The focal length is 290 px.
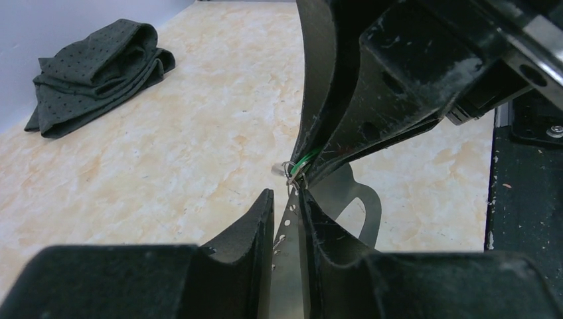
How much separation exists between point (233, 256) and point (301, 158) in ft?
0.27

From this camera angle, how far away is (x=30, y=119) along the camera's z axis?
475 mm

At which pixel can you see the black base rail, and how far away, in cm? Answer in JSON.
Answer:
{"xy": [524, 199], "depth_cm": 25.4}

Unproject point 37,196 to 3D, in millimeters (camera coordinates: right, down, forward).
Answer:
(-320, 47, 365)

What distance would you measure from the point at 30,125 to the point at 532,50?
617mm

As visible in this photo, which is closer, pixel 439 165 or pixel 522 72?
pixel 522 72

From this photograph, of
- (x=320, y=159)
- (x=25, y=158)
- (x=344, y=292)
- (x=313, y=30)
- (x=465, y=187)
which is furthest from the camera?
(x=25, y=158)

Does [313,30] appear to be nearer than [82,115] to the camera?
Yes

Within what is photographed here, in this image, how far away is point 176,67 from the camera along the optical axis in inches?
21.16

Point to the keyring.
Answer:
(290,170)

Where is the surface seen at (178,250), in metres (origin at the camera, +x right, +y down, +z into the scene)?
(-0.013, 0.011, 0.034)

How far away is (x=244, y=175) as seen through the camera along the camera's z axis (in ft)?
1.09

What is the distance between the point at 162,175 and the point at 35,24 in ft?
1.44

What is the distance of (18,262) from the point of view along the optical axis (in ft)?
0.99

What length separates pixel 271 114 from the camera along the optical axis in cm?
39.7

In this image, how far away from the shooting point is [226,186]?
326 mm

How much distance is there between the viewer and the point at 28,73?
0.53 m

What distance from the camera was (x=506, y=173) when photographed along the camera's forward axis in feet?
0.90

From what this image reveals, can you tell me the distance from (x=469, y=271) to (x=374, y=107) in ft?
0.20
